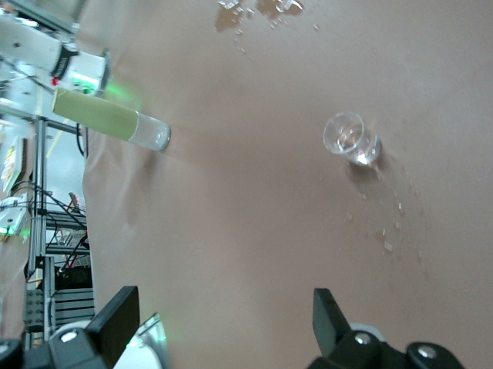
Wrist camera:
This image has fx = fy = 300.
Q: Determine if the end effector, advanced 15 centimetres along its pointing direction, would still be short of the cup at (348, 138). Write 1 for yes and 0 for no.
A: 1
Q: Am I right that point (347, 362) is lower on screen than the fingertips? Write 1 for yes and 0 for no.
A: 1.
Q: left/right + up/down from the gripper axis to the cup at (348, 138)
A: 144 millimetres to the right; 95 millimetres up.
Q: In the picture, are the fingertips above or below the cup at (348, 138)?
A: Below.
